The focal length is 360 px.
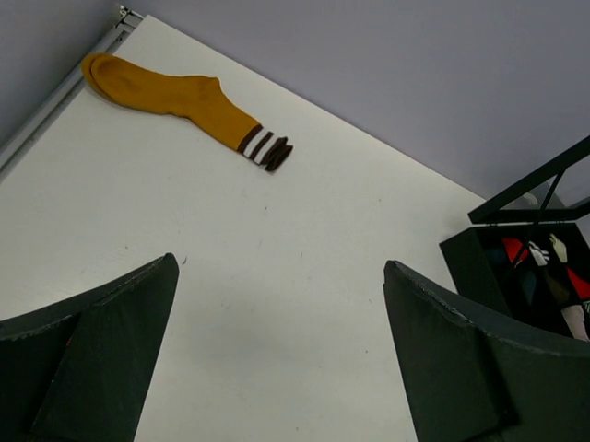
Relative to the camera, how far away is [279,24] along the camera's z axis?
58.0 centimetres

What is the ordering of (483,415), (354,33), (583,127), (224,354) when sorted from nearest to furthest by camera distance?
(483,415) < (224,354) < (354,33) < (583,127)

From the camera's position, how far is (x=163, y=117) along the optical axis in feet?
1.744

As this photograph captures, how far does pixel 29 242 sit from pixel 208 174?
0.760ft

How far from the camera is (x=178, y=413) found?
1.243ft

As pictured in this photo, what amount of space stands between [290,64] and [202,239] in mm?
360

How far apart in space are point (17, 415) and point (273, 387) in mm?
398

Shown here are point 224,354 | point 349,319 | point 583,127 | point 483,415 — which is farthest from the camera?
point 583,127

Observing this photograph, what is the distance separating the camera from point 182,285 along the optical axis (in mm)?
439

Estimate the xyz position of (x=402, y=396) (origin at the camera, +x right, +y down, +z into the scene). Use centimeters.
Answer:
(15.1, 24.1, 49.9)

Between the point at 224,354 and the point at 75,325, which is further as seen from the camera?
the point at 224,354

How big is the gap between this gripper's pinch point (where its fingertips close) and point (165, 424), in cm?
31.8

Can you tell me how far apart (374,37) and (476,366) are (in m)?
0.592

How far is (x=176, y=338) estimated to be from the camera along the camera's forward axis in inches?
16.15

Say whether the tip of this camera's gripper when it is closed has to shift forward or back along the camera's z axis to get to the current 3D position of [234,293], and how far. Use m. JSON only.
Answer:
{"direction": "forward", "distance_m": 0.313}

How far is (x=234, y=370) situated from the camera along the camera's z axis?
1.383 feet

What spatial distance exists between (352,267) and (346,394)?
0.182 metres

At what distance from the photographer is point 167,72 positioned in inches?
22.51

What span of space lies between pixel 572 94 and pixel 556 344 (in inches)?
26.74

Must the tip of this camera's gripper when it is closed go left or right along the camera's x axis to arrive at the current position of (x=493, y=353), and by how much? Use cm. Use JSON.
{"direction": "right", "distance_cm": 4.4}

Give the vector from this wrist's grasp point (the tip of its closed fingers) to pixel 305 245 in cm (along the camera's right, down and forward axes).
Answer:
(2.4, 1.5, 39.1)

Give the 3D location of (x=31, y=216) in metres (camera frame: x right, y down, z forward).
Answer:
(-0.295, -0.007, 0.401)

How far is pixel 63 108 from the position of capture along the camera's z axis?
475 mm

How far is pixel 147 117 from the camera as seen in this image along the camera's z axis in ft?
1.706

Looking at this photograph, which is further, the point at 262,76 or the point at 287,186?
the point at 262,76

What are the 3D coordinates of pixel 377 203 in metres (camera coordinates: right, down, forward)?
(0.149, -0.036, 0.644)

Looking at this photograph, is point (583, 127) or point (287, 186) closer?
point (287, 186)
